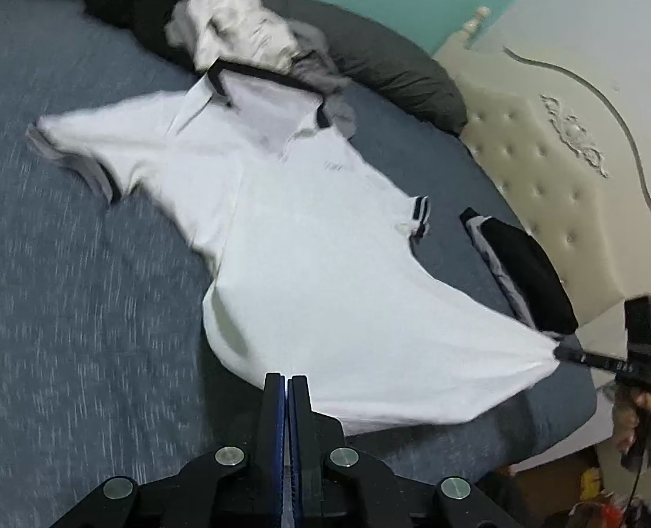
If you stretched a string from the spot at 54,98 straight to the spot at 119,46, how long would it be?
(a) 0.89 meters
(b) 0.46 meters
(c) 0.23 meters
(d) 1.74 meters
(c) 0.23 meters
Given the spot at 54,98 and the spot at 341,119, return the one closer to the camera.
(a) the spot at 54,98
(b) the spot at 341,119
(a) the spot at 54,98
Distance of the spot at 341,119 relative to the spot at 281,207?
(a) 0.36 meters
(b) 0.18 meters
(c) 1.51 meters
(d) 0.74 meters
(a) 0.36 meters
